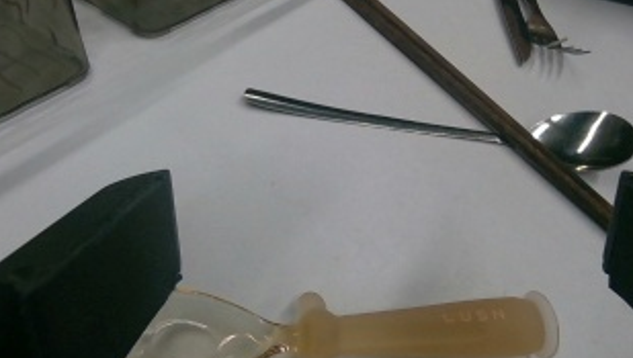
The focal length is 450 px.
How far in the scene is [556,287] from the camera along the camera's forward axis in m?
0.163

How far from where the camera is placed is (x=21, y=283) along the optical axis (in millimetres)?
56

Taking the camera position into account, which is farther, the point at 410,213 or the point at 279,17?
the point at 279,17

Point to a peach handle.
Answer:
(418, 330)

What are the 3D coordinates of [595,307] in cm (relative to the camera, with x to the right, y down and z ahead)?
(10.3, 4.8, 15.9)

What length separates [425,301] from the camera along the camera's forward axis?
153 mm

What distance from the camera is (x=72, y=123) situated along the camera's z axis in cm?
18.4

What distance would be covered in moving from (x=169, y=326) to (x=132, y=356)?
0.040 feet

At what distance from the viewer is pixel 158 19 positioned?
22.0 centimetres

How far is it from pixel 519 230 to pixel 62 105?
194mm

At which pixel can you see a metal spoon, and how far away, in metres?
(584, 138), 0.198 metres

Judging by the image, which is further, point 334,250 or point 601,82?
point 601,82

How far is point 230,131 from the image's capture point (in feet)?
0.628

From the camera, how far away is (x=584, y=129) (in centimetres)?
20.0

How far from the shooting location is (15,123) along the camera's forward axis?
7.09 inches

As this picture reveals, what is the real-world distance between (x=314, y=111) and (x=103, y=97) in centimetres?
9.1

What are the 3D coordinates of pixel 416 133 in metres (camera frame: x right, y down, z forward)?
(0.047, -0.021, 0.206)

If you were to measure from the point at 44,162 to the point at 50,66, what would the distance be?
41 millimetres

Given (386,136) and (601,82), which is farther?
(601,82)
